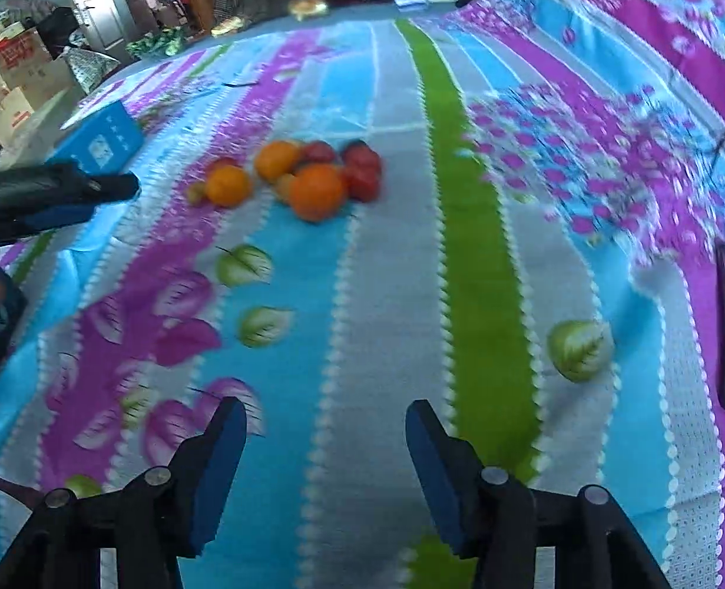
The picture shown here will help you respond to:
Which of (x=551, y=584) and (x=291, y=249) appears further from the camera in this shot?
(x=291, y=249)

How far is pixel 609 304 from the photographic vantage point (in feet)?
0.589

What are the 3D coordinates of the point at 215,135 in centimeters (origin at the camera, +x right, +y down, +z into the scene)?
(-17.0, -19.3, 37.9)

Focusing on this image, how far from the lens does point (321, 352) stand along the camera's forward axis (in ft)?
0.623

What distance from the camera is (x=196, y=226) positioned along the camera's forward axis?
279 mm

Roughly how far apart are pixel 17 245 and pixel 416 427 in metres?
0.525

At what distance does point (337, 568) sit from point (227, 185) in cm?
27.8

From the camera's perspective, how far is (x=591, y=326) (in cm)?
17.5

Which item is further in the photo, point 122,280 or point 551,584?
point 122,280

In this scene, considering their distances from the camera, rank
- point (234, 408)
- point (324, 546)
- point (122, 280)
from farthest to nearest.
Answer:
point (122, 280) → point (324, 546) → point (234, 408)

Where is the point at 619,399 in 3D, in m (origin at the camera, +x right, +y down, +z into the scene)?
(0.134, 0.050, 0.146)

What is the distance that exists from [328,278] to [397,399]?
9.0 cm

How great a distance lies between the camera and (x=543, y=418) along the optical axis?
15.0 cm

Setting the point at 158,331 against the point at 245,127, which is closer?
the point at 158,331

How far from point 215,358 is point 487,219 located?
0.197 metres

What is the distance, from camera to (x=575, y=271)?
194 millimetres

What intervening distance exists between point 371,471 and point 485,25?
0.881 meters

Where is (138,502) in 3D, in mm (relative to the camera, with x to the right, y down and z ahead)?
(-45, 43, 55)

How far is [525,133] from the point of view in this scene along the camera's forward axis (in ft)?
1.007

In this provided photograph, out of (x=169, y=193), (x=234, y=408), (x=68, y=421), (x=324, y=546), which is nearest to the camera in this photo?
(x=234, y=408)

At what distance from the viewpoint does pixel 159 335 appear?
21.0 centimetres

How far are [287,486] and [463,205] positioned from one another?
0.211 metres

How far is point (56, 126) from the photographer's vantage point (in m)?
0.274
